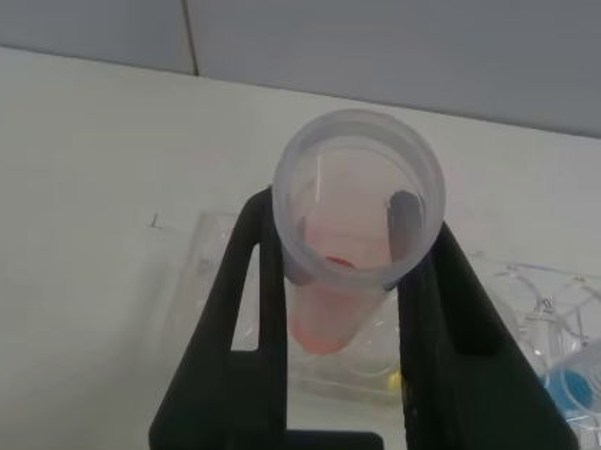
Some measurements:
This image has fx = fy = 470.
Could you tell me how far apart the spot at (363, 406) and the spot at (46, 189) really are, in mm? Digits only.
271
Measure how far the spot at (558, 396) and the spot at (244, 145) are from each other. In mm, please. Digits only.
273
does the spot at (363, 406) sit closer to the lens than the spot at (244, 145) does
Yes.
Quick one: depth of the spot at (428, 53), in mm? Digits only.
362
